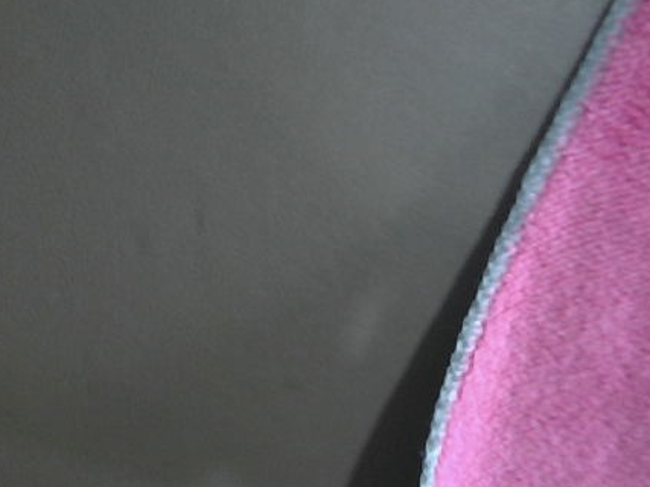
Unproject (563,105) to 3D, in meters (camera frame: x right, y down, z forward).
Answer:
(0.059, -0.034, 0.172)

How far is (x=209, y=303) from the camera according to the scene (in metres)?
0.168

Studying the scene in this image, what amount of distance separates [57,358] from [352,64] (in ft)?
0.313

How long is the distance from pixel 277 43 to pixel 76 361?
0.282 ft

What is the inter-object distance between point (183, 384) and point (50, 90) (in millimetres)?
72

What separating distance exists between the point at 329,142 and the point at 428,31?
35 mm

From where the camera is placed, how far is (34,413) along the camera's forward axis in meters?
0.166

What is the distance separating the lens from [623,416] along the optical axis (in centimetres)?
17.9

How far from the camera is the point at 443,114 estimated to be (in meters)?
0.169

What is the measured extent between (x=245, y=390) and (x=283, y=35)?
83mm

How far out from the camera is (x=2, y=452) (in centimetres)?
16.6

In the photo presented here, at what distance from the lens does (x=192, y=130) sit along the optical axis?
0.165 metres

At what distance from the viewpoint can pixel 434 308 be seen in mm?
173

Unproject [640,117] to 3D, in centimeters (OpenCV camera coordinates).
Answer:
(7.9, -3.2, 17.4)

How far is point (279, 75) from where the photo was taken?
16.5 centimetres

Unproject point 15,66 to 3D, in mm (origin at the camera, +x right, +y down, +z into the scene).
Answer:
(-66, -38, 160)

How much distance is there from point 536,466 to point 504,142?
0.277 ft

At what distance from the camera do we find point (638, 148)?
0.571ft
